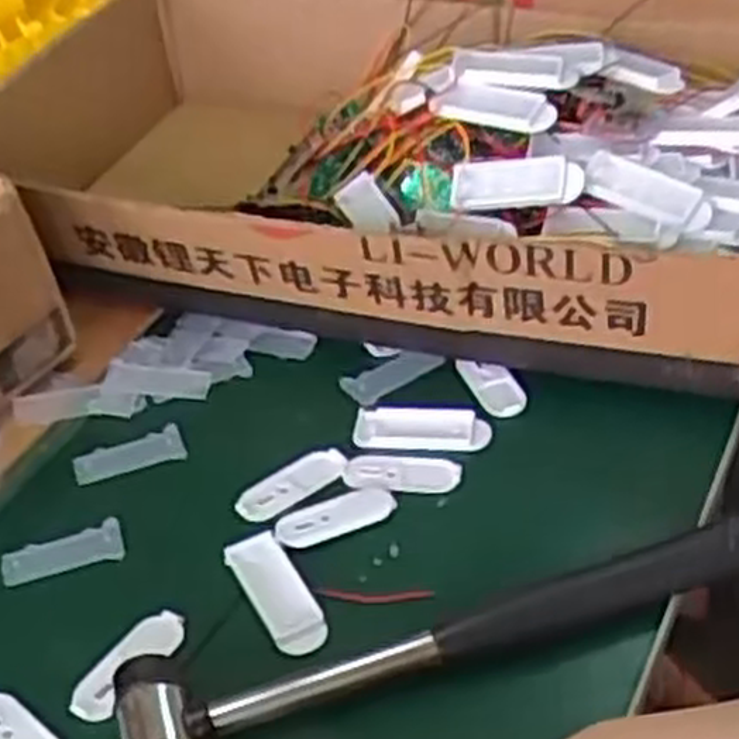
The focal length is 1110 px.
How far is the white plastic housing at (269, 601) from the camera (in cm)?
42.4
